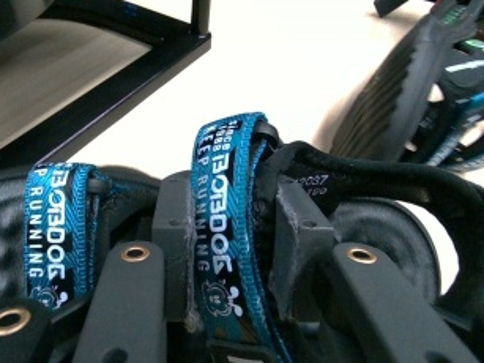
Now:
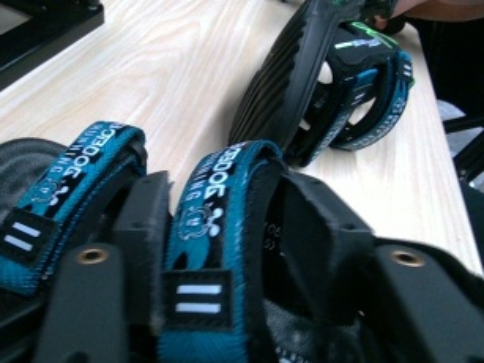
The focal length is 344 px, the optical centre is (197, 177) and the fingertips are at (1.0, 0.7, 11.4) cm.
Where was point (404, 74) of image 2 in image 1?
out of view
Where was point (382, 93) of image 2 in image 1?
out of view
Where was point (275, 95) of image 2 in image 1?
[381, 118]
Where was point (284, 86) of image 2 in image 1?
[391, 110]
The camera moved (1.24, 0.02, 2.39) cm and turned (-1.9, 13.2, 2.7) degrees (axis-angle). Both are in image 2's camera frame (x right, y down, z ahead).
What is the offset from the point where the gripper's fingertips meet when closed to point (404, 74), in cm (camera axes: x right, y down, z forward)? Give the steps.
Same point in image 1: out of view, so can't triangulate
Estimated depth ≈ 20.5 cm
Right of the camera ≈ 12.5 cm
Down from the camera ≈ -6.2 cm
From the fingertips = (right, down, depth) - fingertips = (12.5, -6.2, 20.5) - (1.0, 0.7, 11.4) = (11.5, -6.9, 9.1) cm
Would the fingertips close on that exact spot? no
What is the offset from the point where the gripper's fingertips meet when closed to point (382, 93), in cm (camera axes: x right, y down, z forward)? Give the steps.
Same point in image 1: out of view, so can't triangulate
Estimated depth ≈ 20.6 cm
Right of the camera = (x - centre x) · depth / focal length = (382 - 197) · 20.6 / 344 = 11.1 cm
Down from the camera = (y - centre y) · depth / focal length = (93 - 177) · 20.6 / 344 = -5.0 cm
From the fingertips = (right, down, depth) - fingertips = (11.1, -5.0, 20.6) - (1.0, 0.7, 11.4) = (10.1, -5.7, 9.2) cm
Would the fingertips close on that exact spot? no
